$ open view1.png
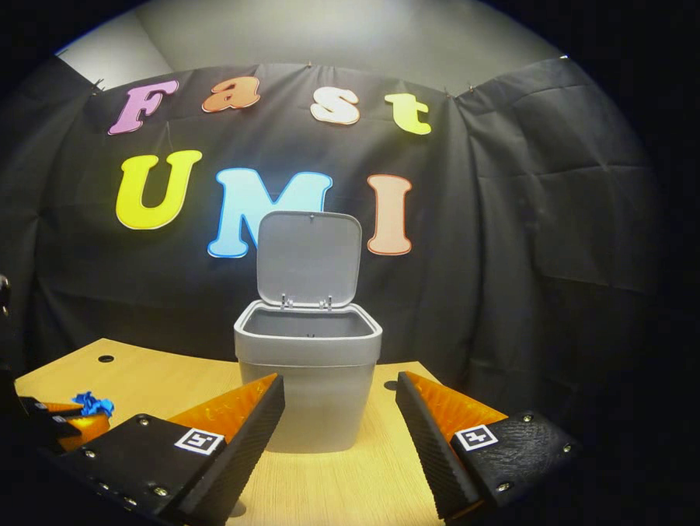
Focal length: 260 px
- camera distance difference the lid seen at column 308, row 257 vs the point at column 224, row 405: 35.6 cm
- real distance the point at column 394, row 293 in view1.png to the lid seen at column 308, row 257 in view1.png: 44.5 cm
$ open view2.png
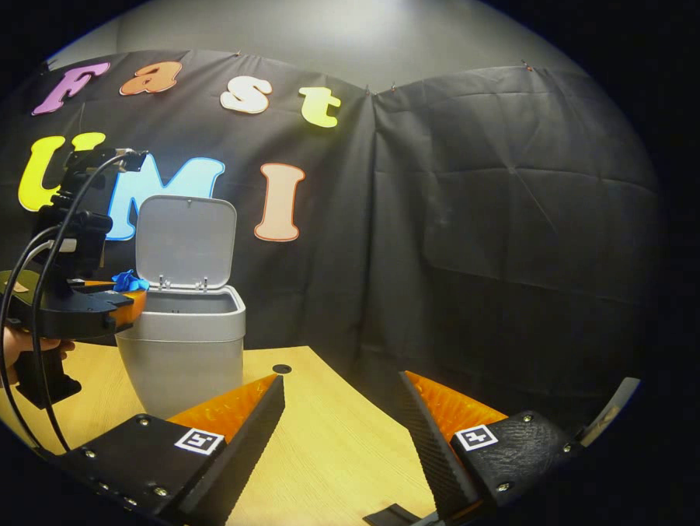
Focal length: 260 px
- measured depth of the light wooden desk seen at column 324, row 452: 34.8 cm
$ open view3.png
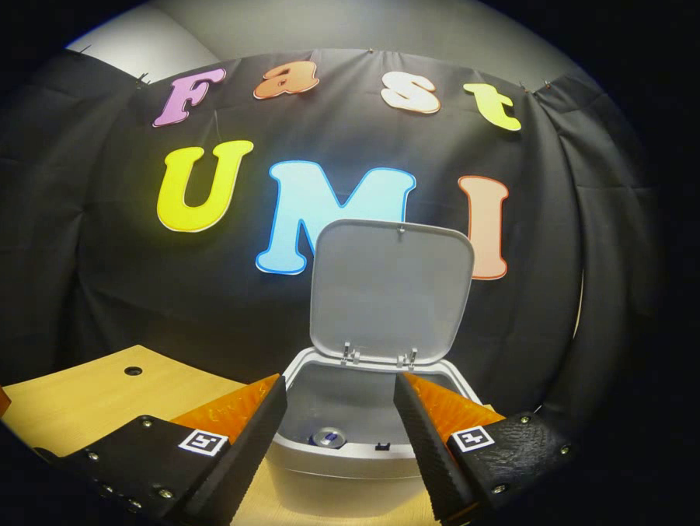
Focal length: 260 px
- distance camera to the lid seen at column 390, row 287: 28.6 cm
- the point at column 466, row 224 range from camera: 56.5 cm
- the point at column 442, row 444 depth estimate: 6.4 cm
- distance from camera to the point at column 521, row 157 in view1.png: 70.6 cm
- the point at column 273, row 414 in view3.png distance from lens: 10.5 cm
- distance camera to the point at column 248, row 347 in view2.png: 75.5 cm
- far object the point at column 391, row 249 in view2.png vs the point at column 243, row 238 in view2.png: the point at column 391, row 249 in view2.png
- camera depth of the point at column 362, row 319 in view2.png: 99.9 cm
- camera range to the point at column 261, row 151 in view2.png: 72.7 cm
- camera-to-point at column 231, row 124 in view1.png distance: 63.4 cm
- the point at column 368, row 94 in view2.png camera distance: 103.9 cm
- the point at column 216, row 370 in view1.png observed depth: 53.5 cm
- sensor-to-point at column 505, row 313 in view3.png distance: 57.3 cm
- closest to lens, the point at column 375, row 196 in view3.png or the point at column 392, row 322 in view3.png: the point at column 392, row 322 in view3.png
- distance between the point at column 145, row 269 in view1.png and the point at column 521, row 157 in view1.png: 136.5 cm
